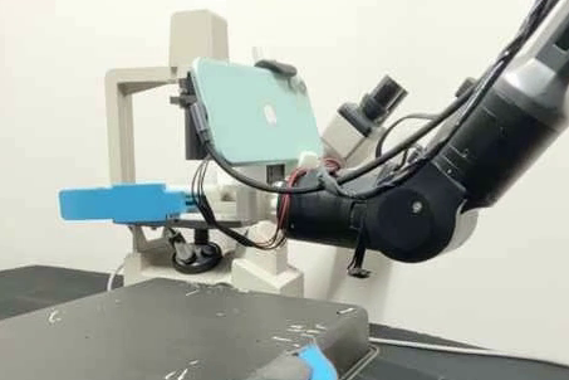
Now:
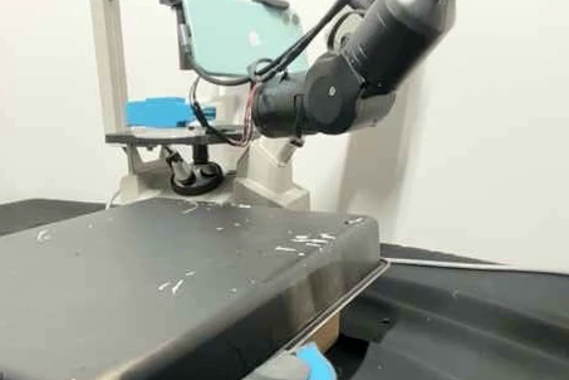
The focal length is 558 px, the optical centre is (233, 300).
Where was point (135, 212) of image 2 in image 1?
[140, 293]
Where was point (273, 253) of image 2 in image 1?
[270, 343]
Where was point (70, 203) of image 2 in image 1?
[71, 271]
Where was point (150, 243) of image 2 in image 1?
[155, 328]
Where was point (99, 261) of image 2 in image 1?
[109, 346]
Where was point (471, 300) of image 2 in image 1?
out of view
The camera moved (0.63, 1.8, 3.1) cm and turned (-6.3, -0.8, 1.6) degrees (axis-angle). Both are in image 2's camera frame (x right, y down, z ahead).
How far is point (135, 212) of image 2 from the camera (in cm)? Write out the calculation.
Match in image 1: (140, 293)
Lens distortion: small
Corrected for the turn = (140, 293) rotated by (6.3, 0.8, -1.6) degrees = (146, 234)
Shift in y = 234 - 212 = 22 px
Pixels from centre = 234 - 300 = -66 px
Depth = (focal length · move down - pixels from centre · move ahead) / shift = (558 · 1.8 - (-66) · 3.1) / 22 = (1004.4 - (-204.6)) / 22 = 1209 / 22 = 55.0 cm
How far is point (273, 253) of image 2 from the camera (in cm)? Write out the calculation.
Match in image 1: (270, 343)
Lens distortion: small
Corrected for the turn = (270, 343) rotated by (6.3, 0.8, -1.6) degrees = (278, 280)
Shift in y = 280 - 253 = 27 px
Pixels from centre = 280 - 300 = -20 px
Depth = (focal length · move down - pixels from centre · move ahead) / shift = (558 · 1.8 - (-20) · 3.1) / 27 = (1004.4 - (-62)) / 27 = 1066.4 / 27 = 39.5 cm
